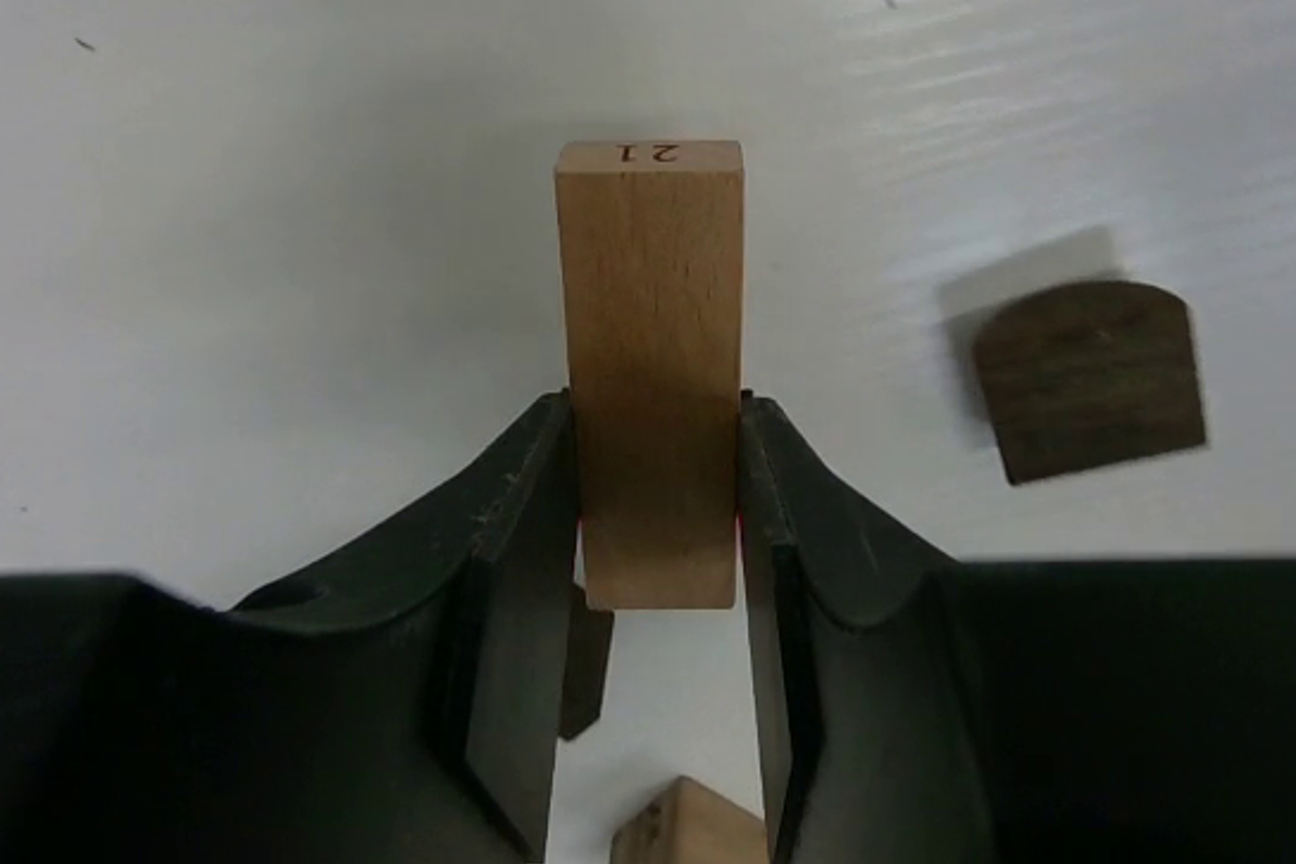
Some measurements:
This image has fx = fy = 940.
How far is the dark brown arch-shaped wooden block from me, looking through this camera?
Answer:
~15.9 cm
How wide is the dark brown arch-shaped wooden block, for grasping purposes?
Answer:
~3.5 cm
